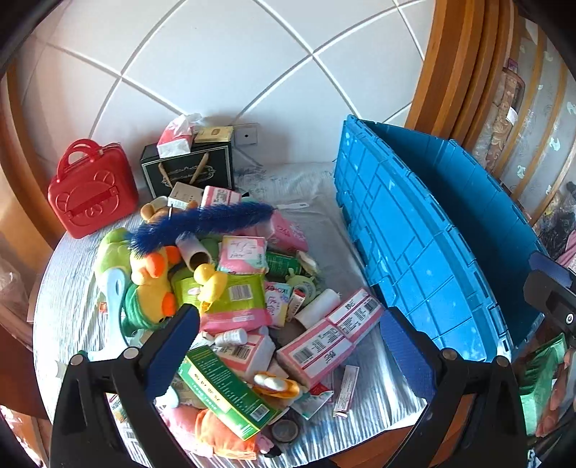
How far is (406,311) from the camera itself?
0.314 m

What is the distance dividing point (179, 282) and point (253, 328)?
6.30 inches

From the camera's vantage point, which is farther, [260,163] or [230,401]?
[260,163]

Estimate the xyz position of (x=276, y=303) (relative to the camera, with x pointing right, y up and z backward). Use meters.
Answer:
(-0.021, -0.114, -0.413)

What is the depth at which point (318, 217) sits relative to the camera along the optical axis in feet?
2.153

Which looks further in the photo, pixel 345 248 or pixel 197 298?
pixel 345 248

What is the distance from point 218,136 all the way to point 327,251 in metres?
0.447

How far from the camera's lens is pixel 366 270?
1.485 ft

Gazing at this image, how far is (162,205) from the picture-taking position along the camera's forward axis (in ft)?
1.919

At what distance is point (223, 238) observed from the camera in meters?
0.419

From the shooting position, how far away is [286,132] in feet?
2.388

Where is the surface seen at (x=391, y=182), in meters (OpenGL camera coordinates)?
(0.175, 0.103, -0.332)

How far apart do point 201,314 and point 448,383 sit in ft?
1.178

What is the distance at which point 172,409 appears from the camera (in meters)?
0.263

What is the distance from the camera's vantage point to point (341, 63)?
55.0 cm

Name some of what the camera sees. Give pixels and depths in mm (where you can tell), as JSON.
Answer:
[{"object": "blue fuzzy duster", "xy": [201, 223], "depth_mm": 394}, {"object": "red toy case", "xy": [91, 190]}, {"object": "green box", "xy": [223, 388], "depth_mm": 255}, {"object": "black gift box", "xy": [187, 169], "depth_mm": 579}, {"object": "big blue crate", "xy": [424, 248], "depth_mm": 266}]

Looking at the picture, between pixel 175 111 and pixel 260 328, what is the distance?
26.43 inches

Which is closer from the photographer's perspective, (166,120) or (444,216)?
(444,216)
